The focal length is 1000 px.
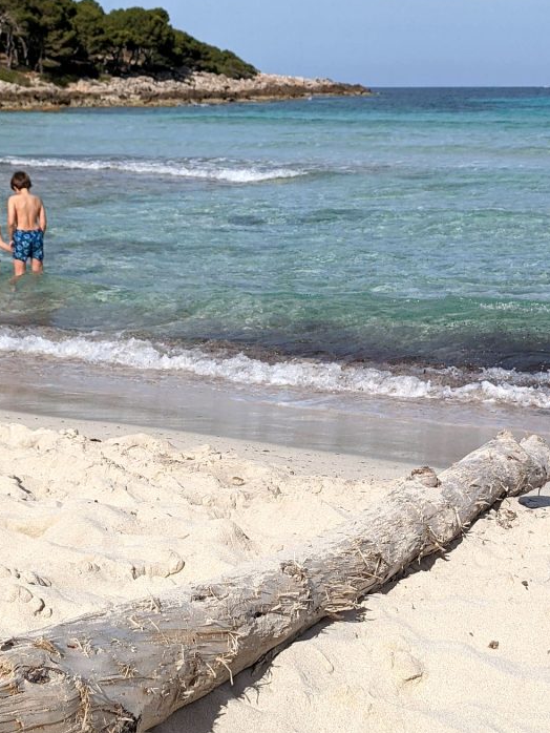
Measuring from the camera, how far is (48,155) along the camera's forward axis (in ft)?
97.9

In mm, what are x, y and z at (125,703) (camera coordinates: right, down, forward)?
(-404, 909, 2781)

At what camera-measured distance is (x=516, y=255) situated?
13.0 metres

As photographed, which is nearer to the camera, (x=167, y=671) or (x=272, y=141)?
(x=167, y=671)

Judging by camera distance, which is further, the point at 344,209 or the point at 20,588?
the point at 344,209

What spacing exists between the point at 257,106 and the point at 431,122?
89.4 ft

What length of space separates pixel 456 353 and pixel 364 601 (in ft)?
16.8

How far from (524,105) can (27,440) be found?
2873 inches

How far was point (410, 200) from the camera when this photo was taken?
61.6ft

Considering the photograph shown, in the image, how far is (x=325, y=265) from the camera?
12.6 m

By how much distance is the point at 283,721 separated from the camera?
10.4ft

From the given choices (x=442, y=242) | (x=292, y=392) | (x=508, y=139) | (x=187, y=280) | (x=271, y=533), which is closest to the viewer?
(x=271, y=533)

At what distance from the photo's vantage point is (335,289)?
11223 mm

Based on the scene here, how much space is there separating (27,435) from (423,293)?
5.80 m

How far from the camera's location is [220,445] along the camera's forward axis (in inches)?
254

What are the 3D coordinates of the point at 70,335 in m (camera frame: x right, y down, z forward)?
(-1.96, -0.30, 9.66)

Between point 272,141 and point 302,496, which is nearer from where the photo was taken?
point 302,496

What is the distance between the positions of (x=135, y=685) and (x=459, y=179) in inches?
814

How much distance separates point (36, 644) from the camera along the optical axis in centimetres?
272

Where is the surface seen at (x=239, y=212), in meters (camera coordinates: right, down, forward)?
(-0.62, -2.69, 17.44)

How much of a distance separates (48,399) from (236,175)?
16.5m

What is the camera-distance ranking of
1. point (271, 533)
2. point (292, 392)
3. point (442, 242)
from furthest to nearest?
point (442, 242) → point (292, 392) → point (271, 533)

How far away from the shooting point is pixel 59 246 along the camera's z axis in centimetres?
1430
